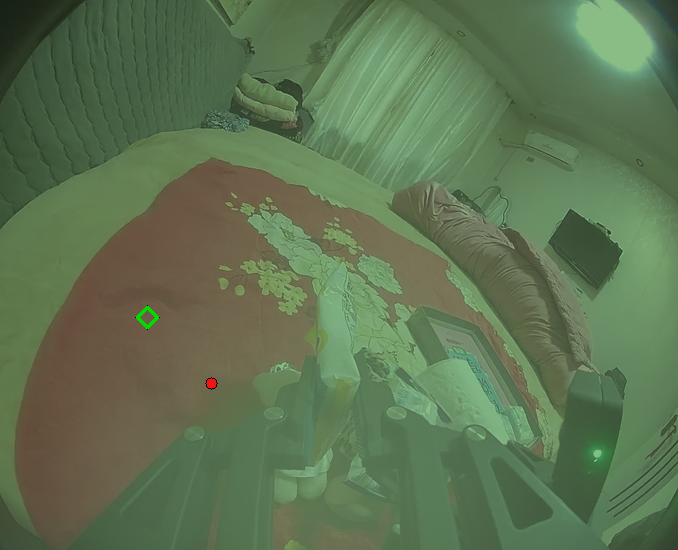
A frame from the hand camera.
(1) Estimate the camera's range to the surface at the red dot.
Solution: 183 millimeters.
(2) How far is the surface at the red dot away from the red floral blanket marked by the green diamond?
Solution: 86 millimeters.
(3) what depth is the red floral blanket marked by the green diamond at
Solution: 189 millimeters.
